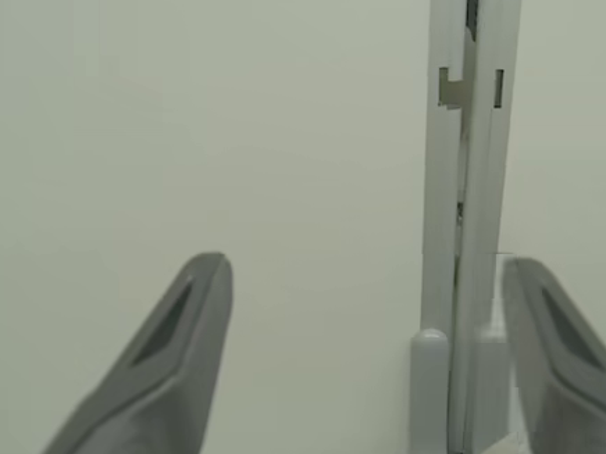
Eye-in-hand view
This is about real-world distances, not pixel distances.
Distance (pixel (x=220, y=240), pixel (x=355, y=438)): 10.4 inches
pixel (x=175, y=308) camera depth: 4.0 inches
direct distance pixel (x=451, y=60)–pixel (x=175, y=308): 22.0 inches
pixel (x=273, y=320) camera range: 27.2 inches
larger camera distance pixel (x=451, y=60) or pixel (x=355, y=438): pixel (x=355, y=438)
pixel (x=20, y=300) depth: 26.9 inches
depth of pixel (x=317, y=245): 26.2 inches
